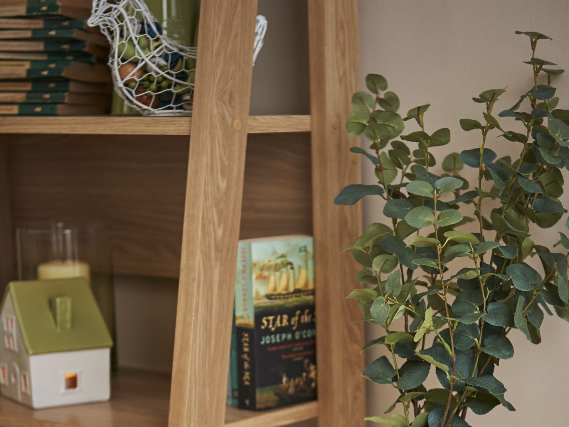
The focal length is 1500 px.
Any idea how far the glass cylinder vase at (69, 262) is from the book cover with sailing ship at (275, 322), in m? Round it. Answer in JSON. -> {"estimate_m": 0.3}
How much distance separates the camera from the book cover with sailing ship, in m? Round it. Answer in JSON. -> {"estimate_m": 1.8}
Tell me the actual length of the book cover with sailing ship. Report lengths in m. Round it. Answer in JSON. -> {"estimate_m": 0.2}
